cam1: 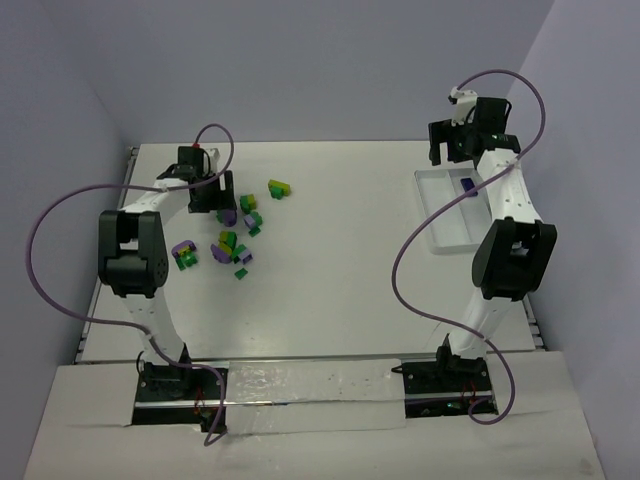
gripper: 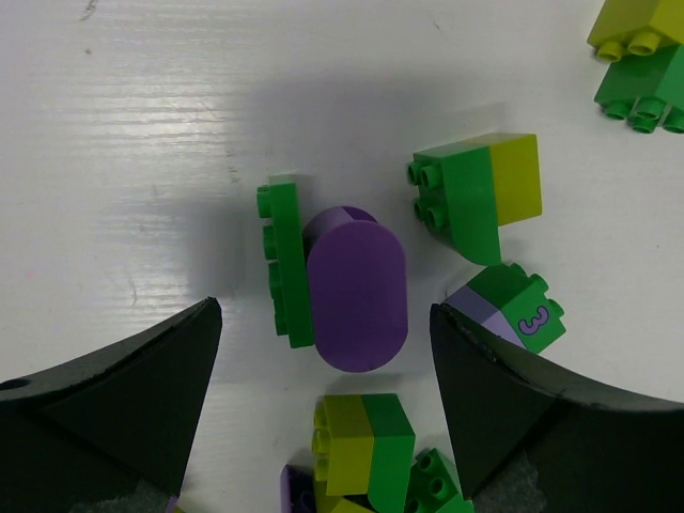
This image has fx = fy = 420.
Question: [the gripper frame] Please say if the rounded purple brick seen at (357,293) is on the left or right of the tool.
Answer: Right.

